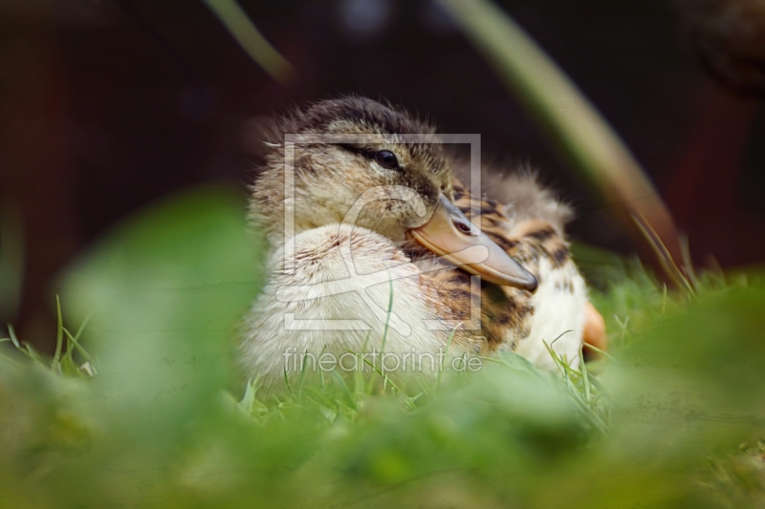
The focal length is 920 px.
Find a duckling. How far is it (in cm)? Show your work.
Location: (395, 255)
Endpoints: (251, 206), (584, 321)
Apparent span = √((584 - 251)² + (321 - 206)²) = 352 px
Physical span ≈ 12.5 cm
Depth = focal length × physical span / apparent span = 920 × 12.5 / 352 = 32.7 cm
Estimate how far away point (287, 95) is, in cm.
27.3
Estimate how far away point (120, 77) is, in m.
0.268
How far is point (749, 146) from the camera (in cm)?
28.1
